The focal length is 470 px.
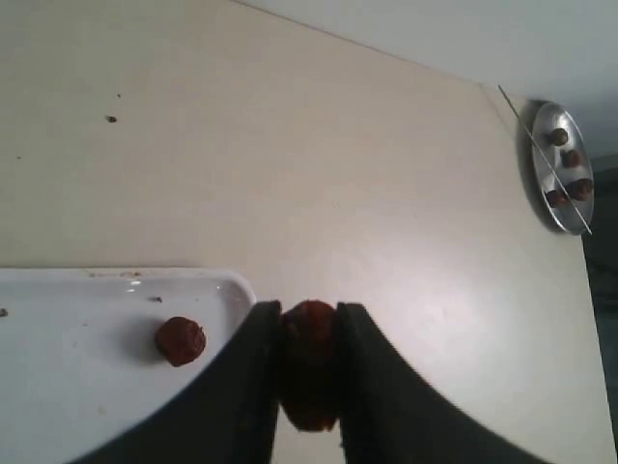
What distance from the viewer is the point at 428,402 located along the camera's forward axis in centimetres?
7.5

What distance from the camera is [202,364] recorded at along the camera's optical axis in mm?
314

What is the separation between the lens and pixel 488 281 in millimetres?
562

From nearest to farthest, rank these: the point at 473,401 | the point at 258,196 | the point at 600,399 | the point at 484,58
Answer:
1. the point at 258,196
2. the point at 473,401
3. the point at 484,58
4. the point at 600,399

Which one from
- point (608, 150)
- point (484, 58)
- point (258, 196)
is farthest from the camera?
point (608, 150)

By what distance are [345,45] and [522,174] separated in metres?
0.35

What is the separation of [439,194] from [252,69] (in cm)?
25.7

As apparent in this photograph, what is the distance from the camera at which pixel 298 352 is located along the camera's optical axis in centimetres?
10.3

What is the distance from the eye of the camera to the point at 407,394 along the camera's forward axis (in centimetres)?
7.6

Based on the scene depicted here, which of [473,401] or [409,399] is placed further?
[473,401]

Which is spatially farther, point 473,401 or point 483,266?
point 483,266

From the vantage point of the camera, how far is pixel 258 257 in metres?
0.36

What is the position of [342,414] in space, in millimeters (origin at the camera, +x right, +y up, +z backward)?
(8, -44, -104)

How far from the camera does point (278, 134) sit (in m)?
0.39

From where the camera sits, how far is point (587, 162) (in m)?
0.79

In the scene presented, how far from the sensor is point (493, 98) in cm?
64.0

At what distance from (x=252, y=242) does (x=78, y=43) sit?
0.563 ft

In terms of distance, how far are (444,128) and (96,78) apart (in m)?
0.39

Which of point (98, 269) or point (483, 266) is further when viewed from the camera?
point (483, 266)

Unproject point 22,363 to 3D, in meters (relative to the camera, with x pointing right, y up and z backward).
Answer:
(-0.148, -0.080, -0.250)

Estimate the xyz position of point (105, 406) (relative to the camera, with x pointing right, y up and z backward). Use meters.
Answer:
(-0.115, -0.111, -0.273)

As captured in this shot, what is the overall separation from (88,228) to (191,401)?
238 mm

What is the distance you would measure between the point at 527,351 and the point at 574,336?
142mm
